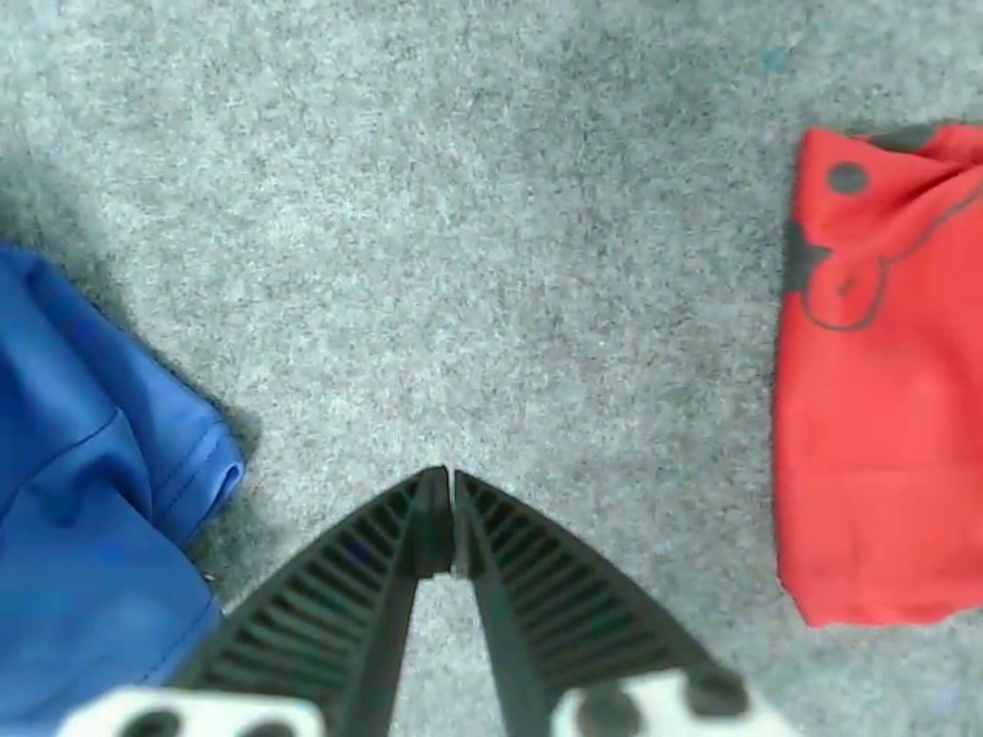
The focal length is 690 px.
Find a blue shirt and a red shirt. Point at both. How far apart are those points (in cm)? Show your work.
Blue shirt: pixel (79, 539), depth ~ 19.7 cm
Red shirt: pixel (874, 416), depth ~ 21.1 cm
Difference in the image plane ~ 23.5 cm
Depth difference = 21.1 - 19.7 = 1.4 cm
Distance = sqrt(difference in the image plane**2 + depth difference**2) = sqrt(23.5**2 + 1.4**2) = 23.5 cm
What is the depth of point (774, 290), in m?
0.222
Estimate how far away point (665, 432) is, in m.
0.233
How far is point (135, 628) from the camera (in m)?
0.190
